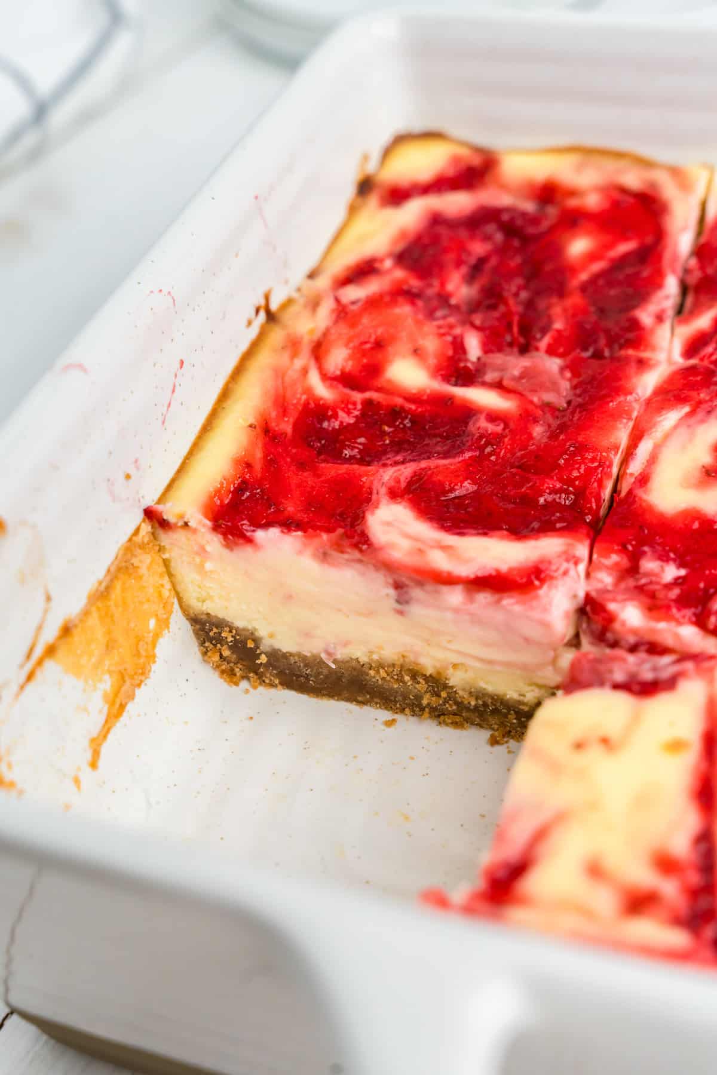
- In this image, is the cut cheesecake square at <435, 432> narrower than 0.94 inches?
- no
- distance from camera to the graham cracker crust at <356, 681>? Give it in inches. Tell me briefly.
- The graham cracker crust at <356, 681> lies at roughly 9.8 inches from the camera.
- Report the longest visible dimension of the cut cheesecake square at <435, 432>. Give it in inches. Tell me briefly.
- The actual length of the cut cheesecake square at <435, 432> is close to 3.7 inches.
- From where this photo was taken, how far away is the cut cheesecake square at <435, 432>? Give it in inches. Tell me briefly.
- From the lens, the cut cheesecake square at <435, 432> is about 9.7 inches away.
